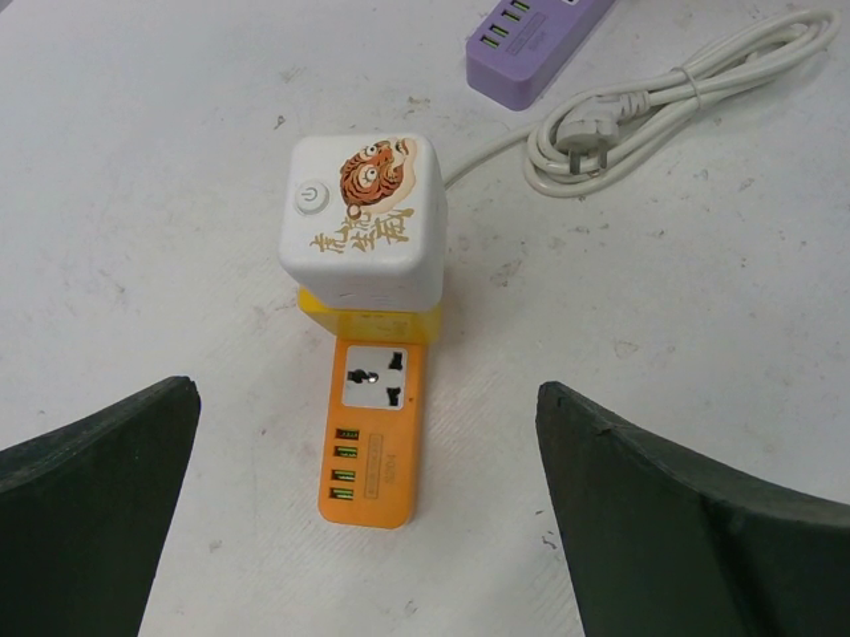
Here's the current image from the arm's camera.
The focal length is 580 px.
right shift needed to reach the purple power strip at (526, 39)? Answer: yes
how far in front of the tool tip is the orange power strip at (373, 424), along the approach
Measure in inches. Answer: 2.9
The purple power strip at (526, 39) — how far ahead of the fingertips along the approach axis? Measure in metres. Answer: 0.276
